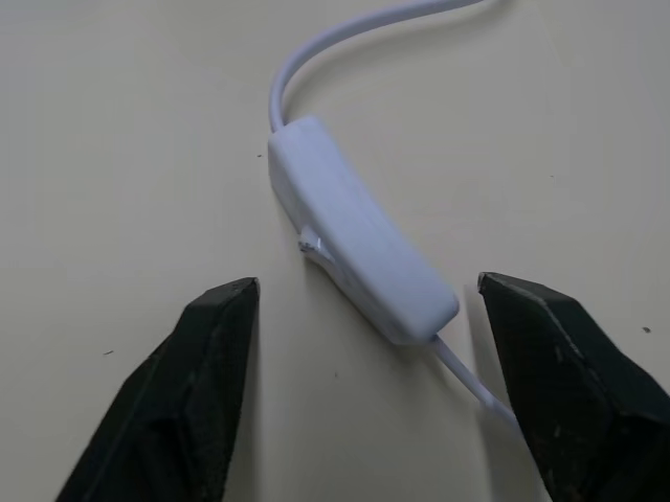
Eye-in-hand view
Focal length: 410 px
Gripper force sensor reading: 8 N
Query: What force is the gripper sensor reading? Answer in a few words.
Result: 8 N
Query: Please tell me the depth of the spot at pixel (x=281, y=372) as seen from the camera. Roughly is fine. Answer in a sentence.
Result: From where the picture was taken, the spot at pixel (x=281, y=372) is about 4 inches away.
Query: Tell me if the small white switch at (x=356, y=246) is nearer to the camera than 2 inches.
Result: no
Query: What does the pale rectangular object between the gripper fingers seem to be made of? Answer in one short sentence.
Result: It seems to be made of smooth plastic.
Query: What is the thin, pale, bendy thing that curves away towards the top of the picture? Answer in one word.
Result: Cable
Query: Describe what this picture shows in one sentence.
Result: A white inline switch with a cord coming out of each end lies on a pale surface between two dark gripper fingers.
